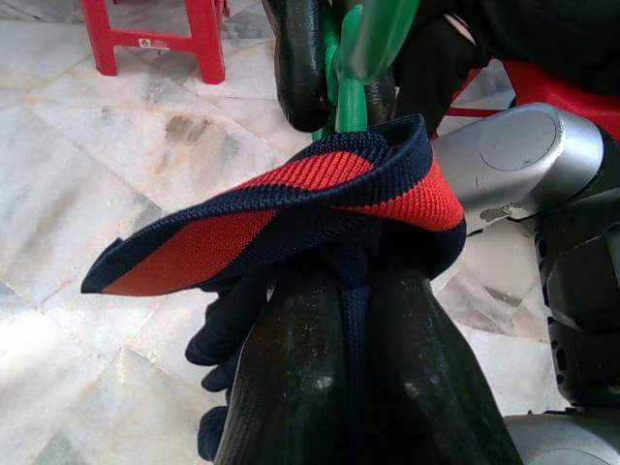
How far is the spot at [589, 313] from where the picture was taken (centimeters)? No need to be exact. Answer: 23 cm
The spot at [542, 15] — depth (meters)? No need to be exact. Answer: 0.58 m
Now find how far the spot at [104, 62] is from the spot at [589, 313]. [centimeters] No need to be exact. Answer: 117 cm
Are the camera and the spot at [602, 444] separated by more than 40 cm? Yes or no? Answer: No
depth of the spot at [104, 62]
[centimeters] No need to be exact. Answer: 102 cm
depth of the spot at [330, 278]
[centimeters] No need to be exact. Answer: 7 cm
